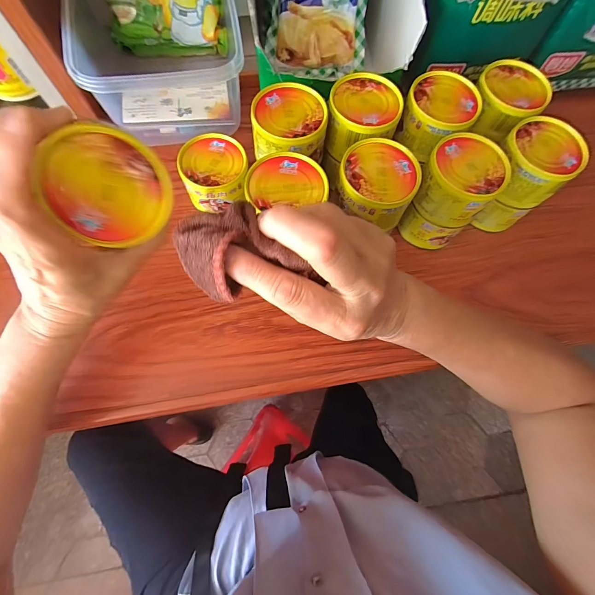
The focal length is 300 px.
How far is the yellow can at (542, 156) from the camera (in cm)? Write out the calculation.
Opposite edges: (530, 117), (530, 210)
Actual size: about 9.3 cm
Apparent size = 210 - 117 = 93 px
Depth = focal length * actual size / apparent size = 300 * 9.3 / 93 = 30.0 cm
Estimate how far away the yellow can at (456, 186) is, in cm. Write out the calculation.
Opposite edges: (423, 217), (496, 144)
Actual size: about 10.1 cm
Apparent size = sqrt((496 - 423)^2 + (217 - 144)^2) = 103 px
Depth = focal length * actual size / apparent size = 300 * 10.1 / 103 = 29.4 cm
